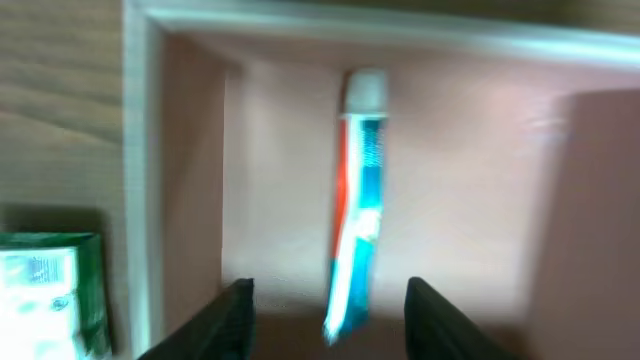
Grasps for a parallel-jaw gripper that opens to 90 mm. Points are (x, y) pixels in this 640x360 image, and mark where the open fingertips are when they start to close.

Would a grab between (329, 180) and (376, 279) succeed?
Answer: No

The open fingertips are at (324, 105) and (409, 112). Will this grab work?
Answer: No

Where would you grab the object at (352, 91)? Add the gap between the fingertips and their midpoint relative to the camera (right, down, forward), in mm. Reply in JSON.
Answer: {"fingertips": [[317, 220], [396, 223]], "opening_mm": 45, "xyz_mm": [20, 23, 184]}

